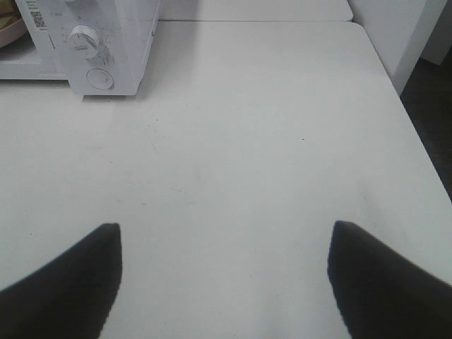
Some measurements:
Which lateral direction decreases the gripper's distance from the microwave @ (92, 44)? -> left
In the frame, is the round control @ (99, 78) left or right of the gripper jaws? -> left
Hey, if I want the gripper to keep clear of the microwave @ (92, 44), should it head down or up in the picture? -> down
